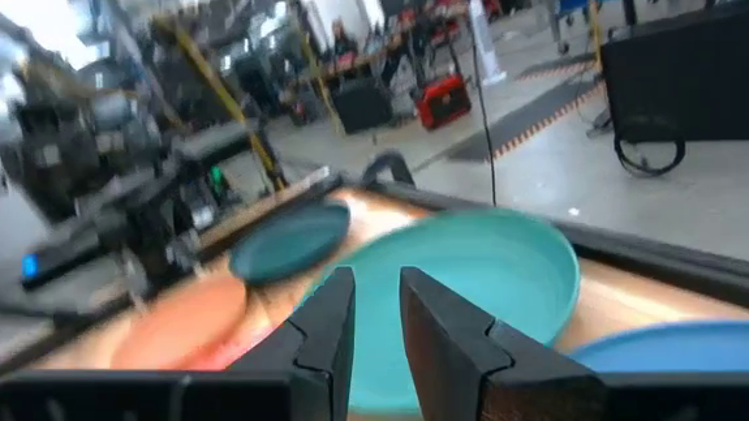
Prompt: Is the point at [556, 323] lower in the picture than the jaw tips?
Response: yes

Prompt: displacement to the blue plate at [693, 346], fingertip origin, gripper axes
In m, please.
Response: 0.191 right, 0.102 down, 0.102 forward

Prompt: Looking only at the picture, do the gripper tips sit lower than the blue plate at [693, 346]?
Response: no

